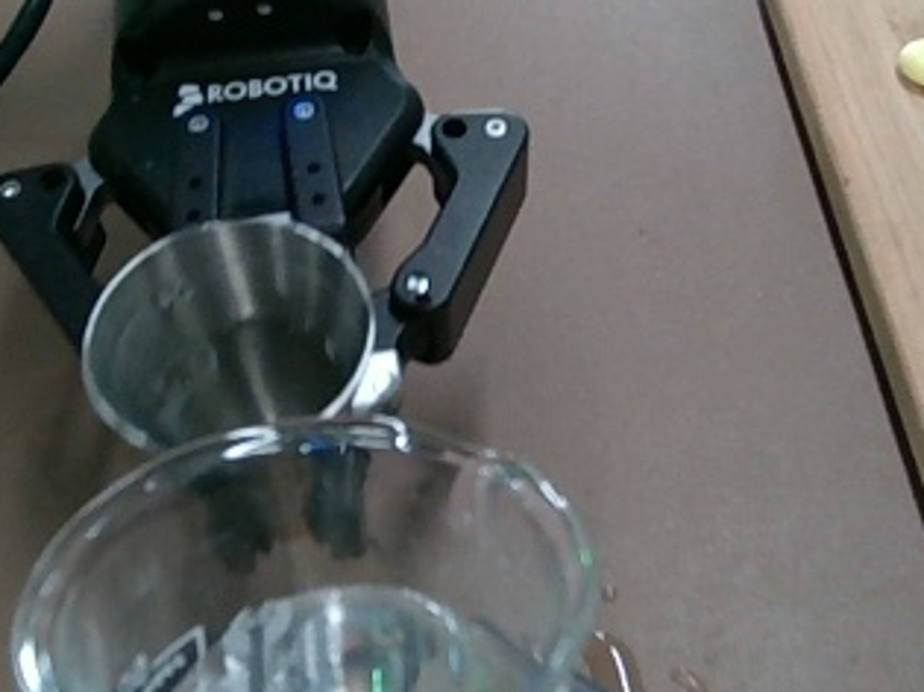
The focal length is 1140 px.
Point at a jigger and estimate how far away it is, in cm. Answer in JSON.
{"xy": [227, 341], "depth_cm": 21.9}
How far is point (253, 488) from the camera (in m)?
0.139
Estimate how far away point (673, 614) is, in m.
0.292
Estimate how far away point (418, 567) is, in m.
0.145
